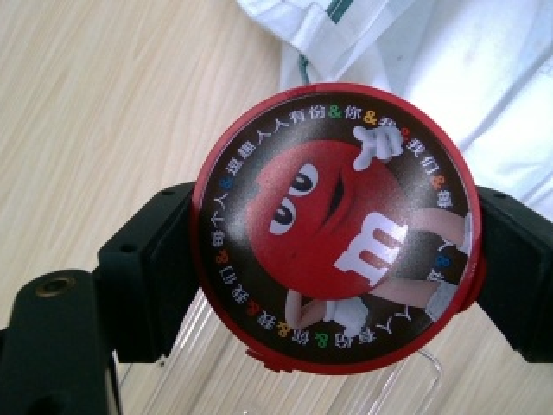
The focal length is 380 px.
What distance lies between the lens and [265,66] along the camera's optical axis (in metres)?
0.294

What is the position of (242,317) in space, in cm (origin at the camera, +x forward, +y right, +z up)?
(8.3, -0.7, -2.4)

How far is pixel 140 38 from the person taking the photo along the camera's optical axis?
322mm

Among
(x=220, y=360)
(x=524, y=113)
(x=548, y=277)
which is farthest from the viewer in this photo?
(x=220, y=360)

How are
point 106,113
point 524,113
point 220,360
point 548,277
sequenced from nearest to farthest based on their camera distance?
point 548,277
point 524,113
point 220,360
point 106,113

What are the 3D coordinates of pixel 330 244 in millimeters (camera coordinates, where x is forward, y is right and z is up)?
(79, 12, -8)

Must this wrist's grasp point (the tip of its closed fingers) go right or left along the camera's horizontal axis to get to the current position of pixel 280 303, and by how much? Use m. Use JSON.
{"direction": "left", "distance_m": 0.018}

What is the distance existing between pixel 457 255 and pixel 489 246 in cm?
1.2

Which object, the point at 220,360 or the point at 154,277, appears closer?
the point at 154,277

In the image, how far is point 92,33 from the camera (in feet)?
1.095

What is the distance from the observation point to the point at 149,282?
0.070 meters

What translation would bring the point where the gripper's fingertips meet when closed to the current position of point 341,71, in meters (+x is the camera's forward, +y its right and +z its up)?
(0.130, 0.023, 0.090)

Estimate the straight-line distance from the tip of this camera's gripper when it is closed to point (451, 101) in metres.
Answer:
0.198

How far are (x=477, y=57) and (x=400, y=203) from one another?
23.7 cm

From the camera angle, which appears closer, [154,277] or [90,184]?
[154,277]

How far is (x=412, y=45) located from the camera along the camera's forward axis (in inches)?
10.45

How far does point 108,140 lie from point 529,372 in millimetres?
366

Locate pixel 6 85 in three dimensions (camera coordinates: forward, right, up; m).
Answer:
(0.354, -0.241, 0.109)

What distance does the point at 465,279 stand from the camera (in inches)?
2.90

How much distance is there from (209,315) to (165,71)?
201mm

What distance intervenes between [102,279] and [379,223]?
0.053m

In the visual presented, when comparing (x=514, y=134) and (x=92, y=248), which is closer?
(x=514, y=134)

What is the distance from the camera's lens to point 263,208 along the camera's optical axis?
0.082 metres

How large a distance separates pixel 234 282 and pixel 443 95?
0.782ft

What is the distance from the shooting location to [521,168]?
0.226 m

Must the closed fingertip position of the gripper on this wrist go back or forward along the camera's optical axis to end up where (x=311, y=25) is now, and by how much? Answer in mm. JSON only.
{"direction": "forward", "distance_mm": 76}

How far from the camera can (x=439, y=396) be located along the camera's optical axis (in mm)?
255
